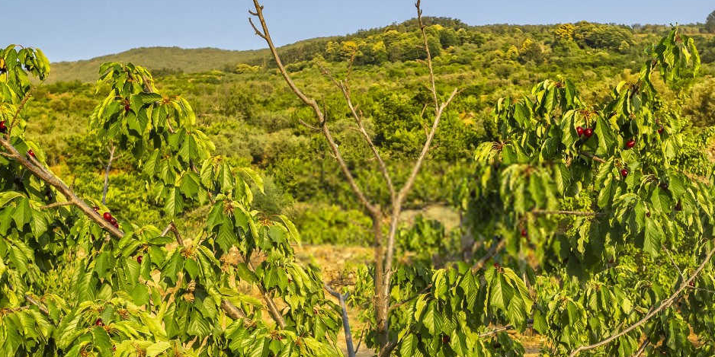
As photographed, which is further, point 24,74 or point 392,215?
point 24,74

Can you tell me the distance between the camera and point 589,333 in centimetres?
526

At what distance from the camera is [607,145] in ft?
9.93

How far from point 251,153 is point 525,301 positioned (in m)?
18.5

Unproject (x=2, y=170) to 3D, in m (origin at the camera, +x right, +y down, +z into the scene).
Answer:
(-1.86, -0.04, 3.89)

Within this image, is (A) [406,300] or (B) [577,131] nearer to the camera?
(B) [577,131]

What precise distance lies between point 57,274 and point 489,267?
7.79 metres

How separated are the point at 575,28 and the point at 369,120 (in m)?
70.8

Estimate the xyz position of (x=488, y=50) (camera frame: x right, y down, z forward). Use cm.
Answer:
(1193, -1159, 6243)

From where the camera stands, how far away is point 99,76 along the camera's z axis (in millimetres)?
4053

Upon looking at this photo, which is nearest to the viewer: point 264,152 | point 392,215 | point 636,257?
point 392,215

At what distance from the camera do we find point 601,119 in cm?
293

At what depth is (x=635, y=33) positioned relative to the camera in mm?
72081

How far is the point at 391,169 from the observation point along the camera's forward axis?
3909mm

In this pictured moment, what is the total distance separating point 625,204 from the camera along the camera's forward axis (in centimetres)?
260

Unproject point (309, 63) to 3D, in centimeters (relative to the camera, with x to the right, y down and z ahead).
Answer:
(-27, -67, 412)

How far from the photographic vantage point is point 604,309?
3.94 meters

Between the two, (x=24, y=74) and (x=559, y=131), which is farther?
(x=24, y=74)

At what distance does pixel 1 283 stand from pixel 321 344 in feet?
4.65

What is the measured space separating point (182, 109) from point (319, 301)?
1.57 meters

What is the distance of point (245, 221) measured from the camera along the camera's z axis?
3098 millimetres

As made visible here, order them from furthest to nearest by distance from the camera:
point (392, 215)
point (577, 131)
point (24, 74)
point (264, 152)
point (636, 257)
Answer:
point (264, 152), point (636, 257), point (24, 74), point (392, 215), point (577, 131)

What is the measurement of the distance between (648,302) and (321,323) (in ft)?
7.49
